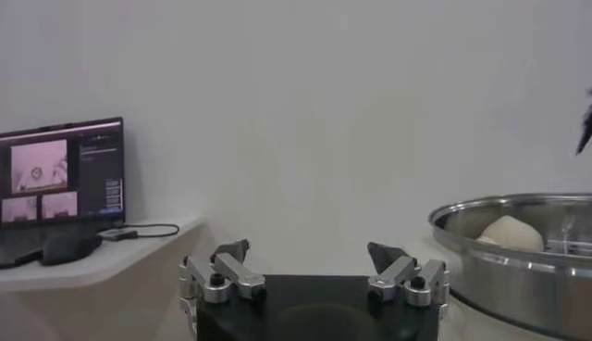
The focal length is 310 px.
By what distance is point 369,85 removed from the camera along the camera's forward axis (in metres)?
0.67

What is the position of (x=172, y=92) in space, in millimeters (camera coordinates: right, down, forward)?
(-299, -190, 726)

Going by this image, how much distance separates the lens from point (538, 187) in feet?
2.07

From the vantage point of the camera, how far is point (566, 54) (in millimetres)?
611

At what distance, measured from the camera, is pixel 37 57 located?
2.530 ft

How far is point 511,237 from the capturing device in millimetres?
416

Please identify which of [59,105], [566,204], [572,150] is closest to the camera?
[566,204]

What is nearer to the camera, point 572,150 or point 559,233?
point 559,233

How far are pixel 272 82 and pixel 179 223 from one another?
14.64 inches

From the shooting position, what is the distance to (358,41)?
0.66 metres

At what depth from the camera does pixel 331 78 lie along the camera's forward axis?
0.68 m

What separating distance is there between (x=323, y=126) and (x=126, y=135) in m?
0.49

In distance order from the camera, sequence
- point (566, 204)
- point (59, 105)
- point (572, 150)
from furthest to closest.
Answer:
point (59, 105), point (572, 150), point (566, 204)

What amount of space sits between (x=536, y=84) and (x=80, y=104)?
1051 mm

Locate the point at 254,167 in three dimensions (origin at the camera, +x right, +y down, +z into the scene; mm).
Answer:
(-99, -11, 708)

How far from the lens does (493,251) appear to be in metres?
0.29

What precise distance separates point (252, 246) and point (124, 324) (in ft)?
1.36

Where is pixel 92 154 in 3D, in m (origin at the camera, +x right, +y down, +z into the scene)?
(-0.488, -0.042, 0.719)

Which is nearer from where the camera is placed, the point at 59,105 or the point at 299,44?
the point at 299,44

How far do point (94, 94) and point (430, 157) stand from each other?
0.82m

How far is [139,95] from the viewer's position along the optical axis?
2.420 ft

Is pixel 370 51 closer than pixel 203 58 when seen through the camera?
Yes

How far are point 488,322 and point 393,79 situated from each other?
49.9 centimetres
